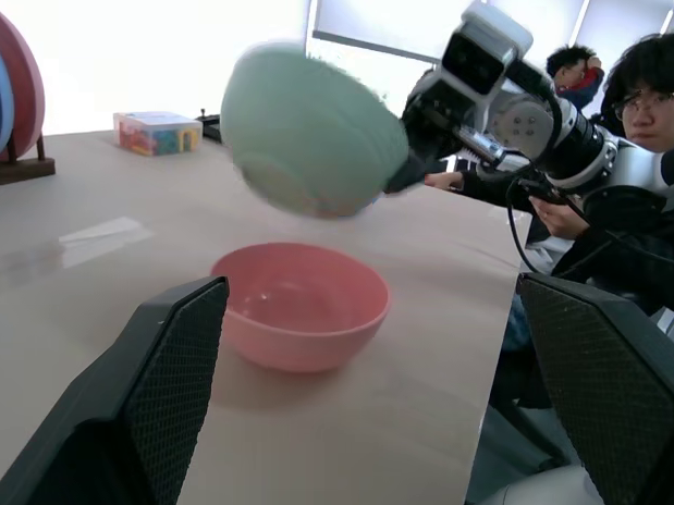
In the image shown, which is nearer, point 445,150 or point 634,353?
point 634,353

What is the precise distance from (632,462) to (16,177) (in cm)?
66.9

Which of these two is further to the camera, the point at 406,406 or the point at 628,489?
the point at 406,406

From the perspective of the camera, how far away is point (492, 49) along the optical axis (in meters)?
0.28

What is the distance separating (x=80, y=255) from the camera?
40.6 cm

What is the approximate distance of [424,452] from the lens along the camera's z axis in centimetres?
26.1

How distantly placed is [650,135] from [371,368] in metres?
0.90

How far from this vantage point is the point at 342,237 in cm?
53.4

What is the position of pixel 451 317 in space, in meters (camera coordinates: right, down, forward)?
(0.106, 0.061, 0.401)

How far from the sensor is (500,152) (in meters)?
0.33

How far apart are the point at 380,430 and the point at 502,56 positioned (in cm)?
25.9

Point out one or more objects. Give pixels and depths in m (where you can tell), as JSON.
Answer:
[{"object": "green bowl", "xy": [310, 130]}, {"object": "pink bowl", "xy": [299, 305], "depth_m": 0.363}, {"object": "person", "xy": [646, 124], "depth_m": 0.876}]

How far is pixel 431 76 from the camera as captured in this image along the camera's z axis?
0.32 metres

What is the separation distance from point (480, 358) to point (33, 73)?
584 millimetres

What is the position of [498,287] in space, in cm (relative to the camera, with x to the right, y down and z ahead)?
(17.3, 3.9, 46.3)

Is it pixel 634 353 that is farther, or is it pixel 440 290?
pixel 440 290

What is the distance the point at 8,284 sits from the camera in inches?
13.71

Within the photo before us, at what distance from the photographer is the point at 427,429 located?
0.28 meters
